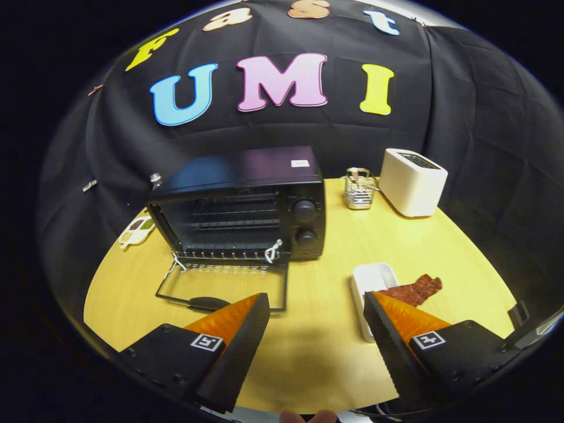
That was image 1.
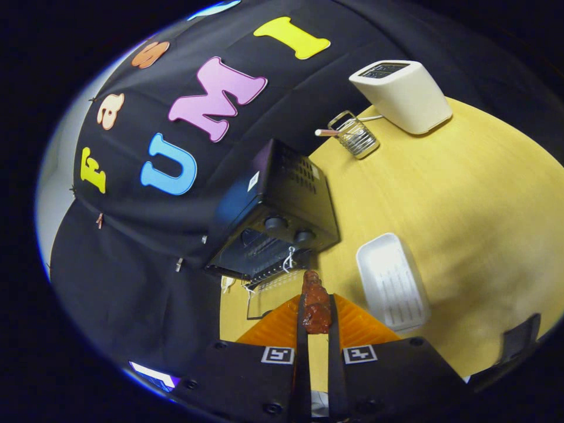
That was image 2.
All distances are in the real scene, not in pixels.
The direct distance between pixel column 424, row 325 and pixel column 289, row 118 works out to 79.1 cm.
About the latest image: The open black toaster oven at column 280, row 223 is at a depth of 29.9 cm.
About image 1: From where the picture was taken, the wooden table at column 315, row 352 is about 20.0 cm away.
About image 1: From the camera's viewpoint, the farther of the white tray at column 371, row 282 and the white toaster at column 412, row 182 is the white toaster.
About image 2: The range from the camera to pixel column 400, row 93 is 21.9 cm.
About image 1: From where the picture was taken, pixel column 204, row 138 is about 71.2 cm away.
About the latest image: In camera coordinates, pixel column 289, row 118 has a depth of 66.1 cm.
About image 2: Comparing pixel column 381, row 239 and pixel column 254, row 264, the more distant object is pixel column 254, row 264.
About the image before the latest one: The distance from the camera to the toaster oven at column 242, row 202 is 48.5 cm.
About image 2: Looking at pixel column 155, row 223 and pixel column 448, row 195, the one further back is pixel column 155, row 223.
